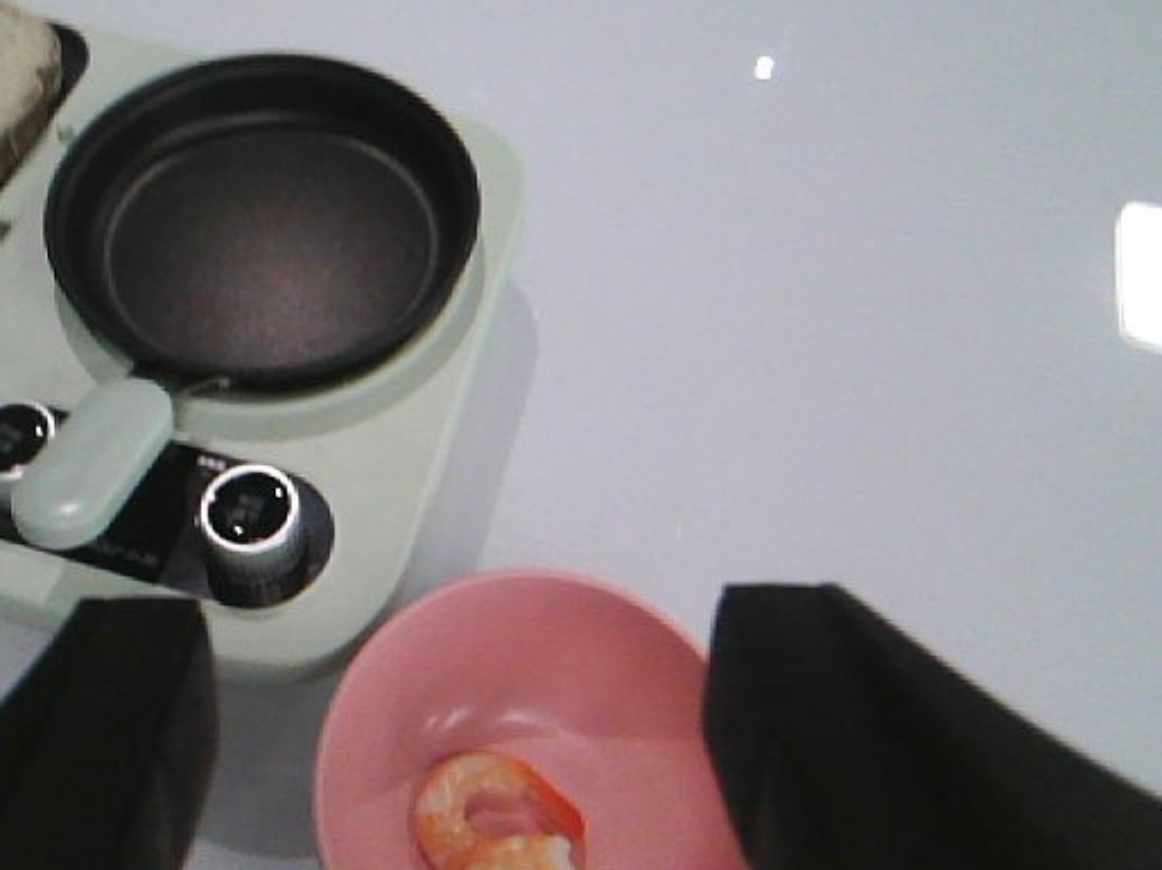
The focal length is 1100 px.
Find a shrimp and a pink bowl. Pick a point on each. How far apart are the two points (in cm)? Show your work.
Shrimp: at (478, 789), depth ≈ 36.3 cm
Pink bowl: at (548, 667), depth ≈ 37.2 cm
Difference in the image plane ≈ 4.4 cm
Depth difference = 37.2 − 36.3 = 0.9 cm
Total distance = √(difference in the image plane² + depth difference²) = √(4.4² + 0.9²) = 4.5 cm
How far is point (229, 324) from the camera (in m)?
0.42
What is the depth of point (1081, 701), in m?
0.40
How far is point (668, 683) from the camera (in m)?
0.36
